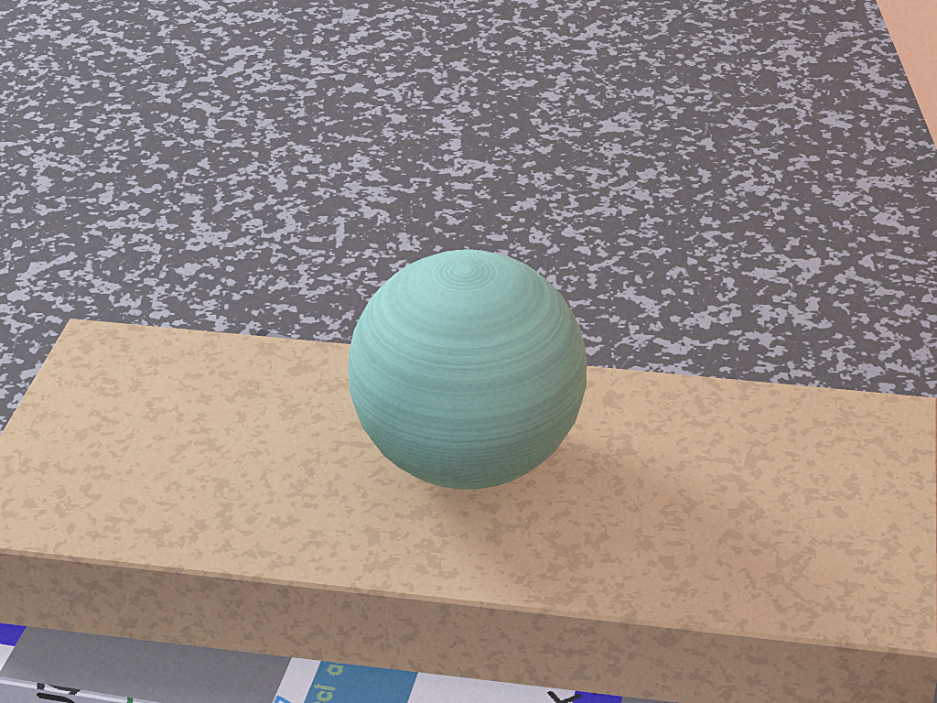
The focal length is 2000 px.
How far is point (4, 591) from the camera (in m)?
0.461
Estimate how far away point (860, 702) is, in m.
0.432
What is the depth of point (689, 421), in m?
0.486
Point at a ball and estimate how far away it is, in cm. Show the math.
Position in the image: (467, 369)
Opposite edges: (467, 250), (467, 489)
Size in the image = 489 - 250 = 239 px
Real size ≈ 5.3 cm
Distance = focal length * real size / size in the image = 2000 * 5.3 / 239 = 44.4 cm
